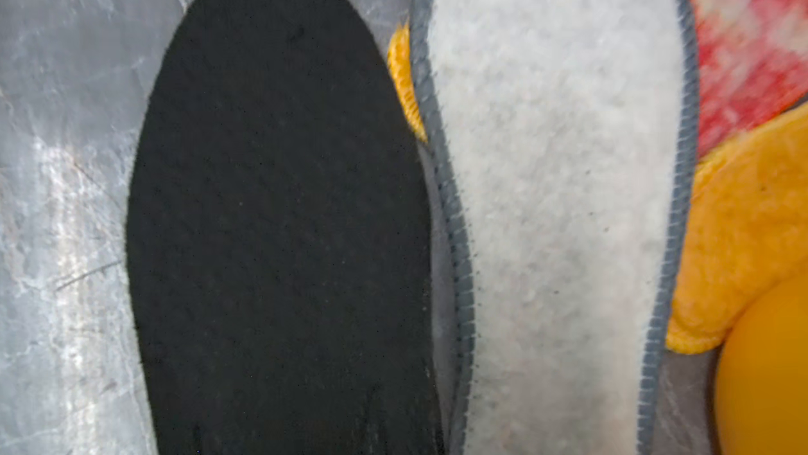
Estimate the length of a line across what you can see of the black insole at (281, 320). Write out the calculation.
Actual size ≈ 7.9 cm
Edges: (138, 329), (428, 312)
Apparent size = √((428 − 138)² + (329 − 312)²) = 290 px
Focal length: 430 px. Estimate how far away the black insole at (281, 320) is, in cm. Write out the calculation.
Depth = focal length × actual size ÷ apparent size = 430 × 7.9 ÷ 290 = 11.7 cm
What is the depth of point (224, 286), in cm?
11.4
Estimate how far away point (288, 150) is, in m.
0.121
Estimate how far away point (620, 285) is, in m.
0.122
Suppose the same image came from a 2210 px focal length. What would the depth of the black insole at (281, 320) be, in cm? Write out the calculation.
Depth = focal length × actual size ÷ apparent size = 2210 × 7.9 ÷ 290 = 60.2 cm
